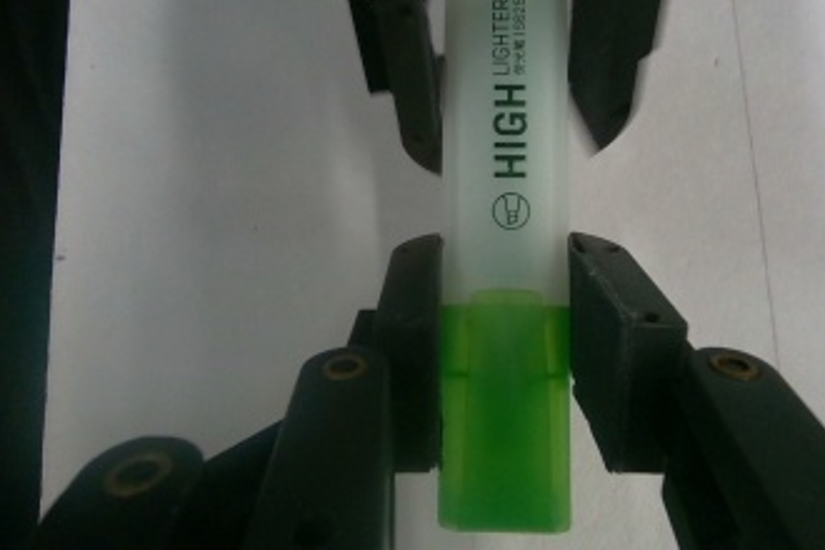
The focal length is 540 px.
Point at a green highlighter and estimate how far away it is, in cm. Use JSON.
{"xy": [506, 471], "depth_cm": 8.2}
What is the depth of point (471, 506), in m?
0.083
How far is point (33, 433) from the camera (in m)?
0.146
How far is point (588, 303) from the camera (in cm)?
8.3
